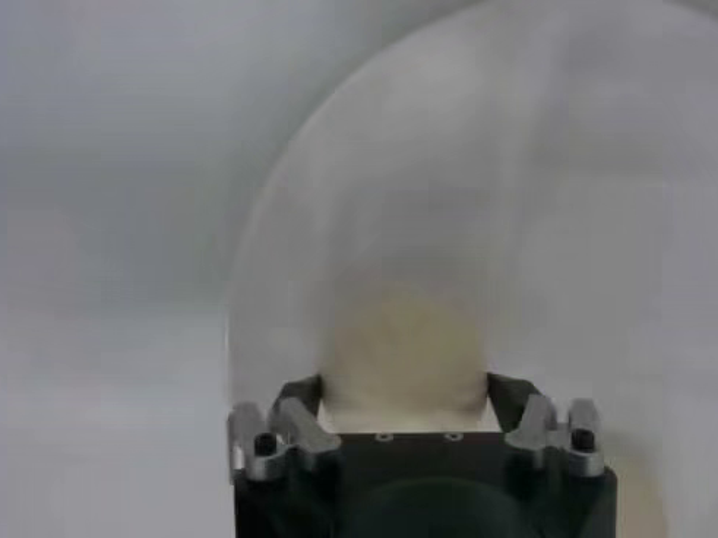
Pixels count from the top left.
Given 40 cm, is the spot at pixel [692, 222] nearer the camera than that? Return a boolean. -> true
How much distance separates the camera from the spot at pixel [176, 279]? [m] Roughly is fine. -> About 0.24 m from the camera.
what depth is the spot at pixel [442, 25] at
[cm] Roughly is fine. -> Approximately 20 cm.
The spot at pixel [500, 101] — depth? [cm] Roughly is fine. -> About 21 cm from the camera.
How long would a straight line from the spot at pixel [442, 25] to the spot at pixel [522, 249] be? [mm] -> Approximately 105 mm.
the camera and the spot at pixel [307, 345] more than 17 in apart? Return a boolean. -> false
